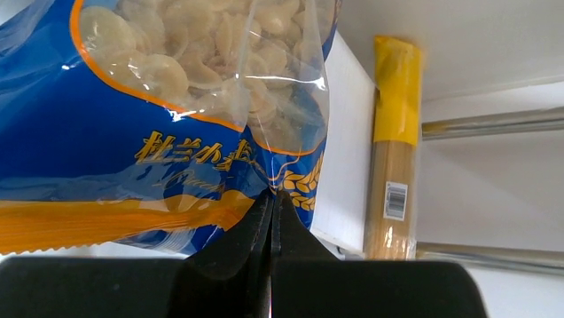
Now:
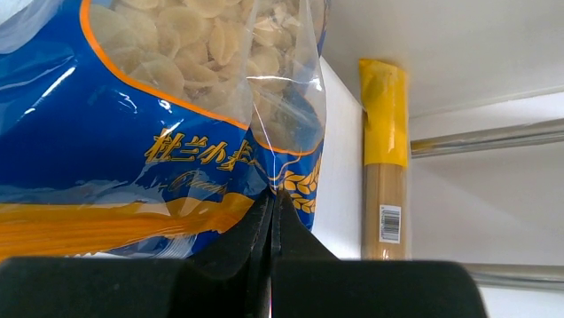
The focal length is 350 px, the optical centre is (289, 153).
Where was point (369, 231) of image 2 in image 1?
[374, 206]
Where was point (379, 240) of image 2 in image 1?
[384, 216]
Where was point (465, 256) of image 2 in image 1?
[470, 237]
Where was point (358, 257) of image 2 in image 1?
[361, 234]
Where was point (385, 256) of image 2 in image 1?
[388, 232]
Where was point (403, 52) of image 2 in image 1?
[421, 30]
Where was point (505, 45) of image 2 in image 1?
[527, 26]
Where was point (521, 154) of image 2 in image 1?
[536, 140]
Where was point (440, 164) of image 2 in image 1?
[451, 147]
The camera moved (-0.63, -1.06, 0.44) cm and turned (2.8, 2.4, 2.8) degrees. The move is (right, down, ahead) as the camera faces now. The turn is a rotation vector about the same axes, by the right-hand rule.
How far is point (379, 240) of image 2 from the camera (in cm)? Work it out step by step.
Same point in image 1: (384, 216)
Lens distortion: small
Without the rotation = (384, 216) rotated by (-2.8, -2.4, -2.8) degrees = (373, 229)
Parallax in y = 229 - 240 = -11 px
Pixels from centre = 229 - 153 = 76 px
Depth = (focal length * move down - pixels from centre * move ahead) / parallax = (350 * (-1.06) - 76 * 0.44) / (-11) = (-371 - 33.44) / (-11) = -404.44 / (-11) = 36.8 cm
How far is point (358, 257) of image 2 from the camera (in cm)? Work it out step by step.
Same point in image 1: (361, 234)
Lens distortion: small
Without the rotation = (361, 234) rotated by (-2.8, -2.4, -2.8) degrees = (351, 248)
Parallax in y = 248 - 257 = -9 px, too small to triangulate
Depth by eye: about 36.1 cm
